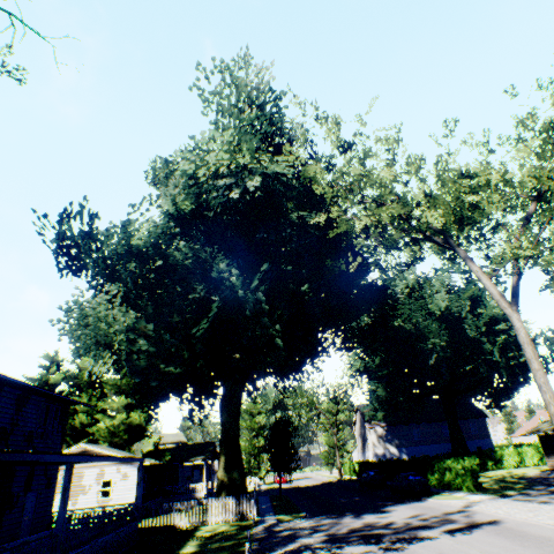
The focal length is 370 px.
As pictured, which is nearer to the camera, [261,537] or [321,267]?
[261,537]

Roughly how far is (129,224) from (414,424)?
2177 inches

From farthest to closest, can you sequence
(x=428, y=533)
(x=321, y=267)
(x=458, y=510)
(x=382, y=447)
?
(x=382, y=447) > (x=321, y=267) > (x=458, y=510) > (x=428, y=533)

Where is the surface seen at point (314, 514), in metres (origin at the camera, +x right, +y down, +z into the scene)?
(2.66, 16.41, 25.53)

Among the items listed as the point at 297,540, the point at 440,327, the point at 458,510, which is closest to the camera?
the point at 297,540

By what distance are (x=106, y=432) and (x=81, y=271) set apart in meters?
25.4

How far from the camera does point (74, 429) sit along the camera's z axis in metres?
51.5

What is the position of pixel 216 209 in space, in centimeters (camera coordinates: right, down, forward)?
(-373, -426, 2332)

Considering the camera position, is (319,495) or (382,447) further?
(382,447)

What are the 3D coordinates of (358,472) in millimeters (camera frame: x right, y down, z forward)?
(12694, 30121, 56520)

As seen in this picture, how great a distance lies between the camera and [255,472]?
207 ft

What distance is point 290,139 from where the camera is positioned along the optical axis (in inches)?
1094

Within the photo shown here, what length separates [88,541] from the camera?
15893 mm

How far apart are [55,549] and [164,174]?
26366mm

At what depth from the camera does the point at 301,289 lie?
27.1 meters

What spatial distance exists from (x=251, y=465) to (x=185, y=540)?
4513 centimetres

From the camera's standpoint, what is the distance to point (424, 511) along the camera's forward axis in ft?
70.3

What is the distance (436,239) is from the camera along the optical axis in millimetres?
23234

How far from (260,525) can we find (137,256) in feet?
59.8

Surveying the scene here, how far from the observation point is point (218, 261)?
22.6 metres

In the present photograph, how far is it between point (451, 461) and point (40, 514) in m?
29.1

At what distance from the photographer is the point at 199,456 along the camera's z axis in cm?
4508

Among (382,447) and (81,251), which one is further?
(382,447)
